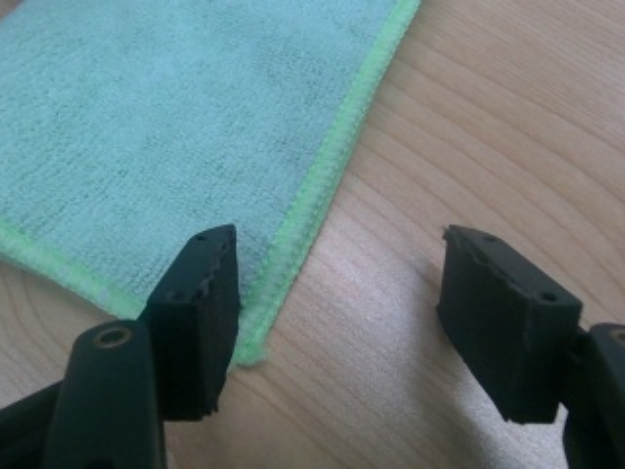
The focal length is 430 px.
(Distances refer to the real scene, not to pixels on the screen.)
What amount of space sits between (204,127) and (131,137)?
0.020 meters

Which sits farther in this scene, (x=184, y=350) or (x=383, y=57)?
(x=383, y=57)

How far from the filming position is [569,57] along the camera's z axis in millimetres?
143

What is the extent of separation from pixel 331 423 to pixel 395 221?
0.055 metres

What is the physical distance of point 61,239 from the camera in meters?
0.099

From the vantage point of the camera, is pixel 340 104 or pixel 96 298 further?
pixel 340 104

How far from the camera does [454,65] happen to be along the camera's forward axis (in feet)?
0.466

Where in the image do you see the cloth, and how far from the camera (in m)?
(133, 126), 0.117 m

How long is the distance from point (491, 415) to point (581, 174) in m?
0.074

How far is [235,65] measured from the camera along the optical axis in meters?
0.127

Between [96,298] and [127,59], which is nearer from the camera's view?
[96,298]

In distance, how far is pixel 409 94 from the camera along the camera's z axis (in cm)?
13.7

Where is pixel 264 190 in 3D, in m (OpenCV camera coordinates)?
(-0.012, -0.011, 0.106)

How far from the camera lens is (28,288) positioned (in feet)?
0.368

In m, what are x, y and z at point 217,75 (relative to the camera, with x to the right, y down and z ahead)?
(-0.028, -0.048, 0.126)

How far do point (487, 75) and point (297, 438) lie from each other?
0.124 meters

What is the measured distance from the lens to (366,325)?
108mm

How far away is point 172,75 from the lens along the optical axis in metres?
0.126
